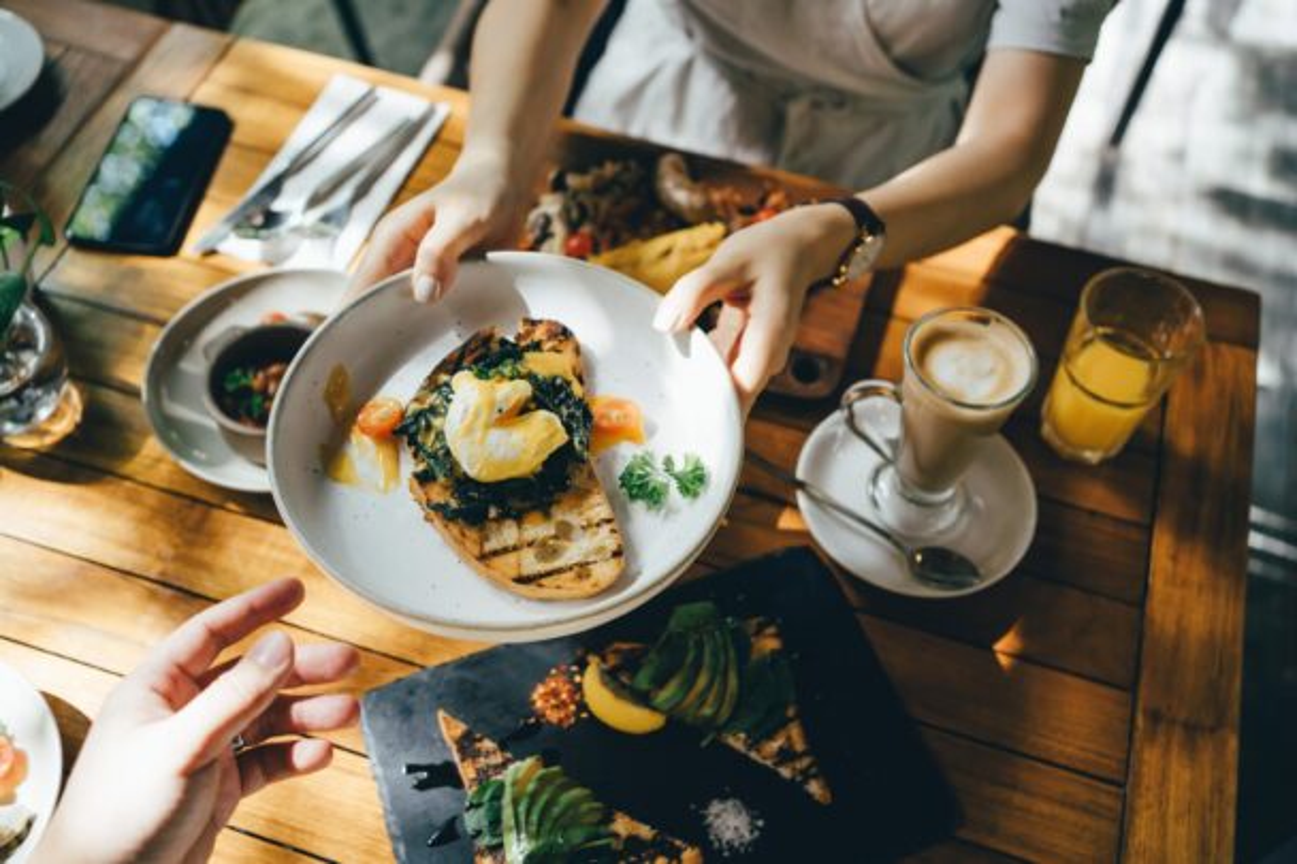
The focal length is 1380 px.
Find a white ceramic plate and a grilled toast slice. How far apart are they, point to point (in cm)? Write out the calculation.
White ceramic plate: at (402, 363), depth ≈ 78.7 cm
Grilled toast slice: at (536, 532), depth ≈ 73.6 cm
Offset in the image plane ≈ 12.3 cm
Depth offset = 78.7 − 73.6 = 5.1 cm
Total distance = √(offset in the image plane² + depth offset²) = √(12.3² + 5.1²) = 13.3 cm
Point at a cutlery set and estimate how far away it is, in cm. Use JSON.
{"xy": [325, 193], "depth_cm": 96.2}
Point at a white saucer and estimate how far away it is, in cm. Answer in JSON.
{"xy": [971, 532], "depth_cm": 83.7}
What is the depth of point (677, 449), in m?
0.755
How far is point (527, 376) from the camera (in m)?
0.750
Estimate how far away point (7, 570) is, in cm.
83.0
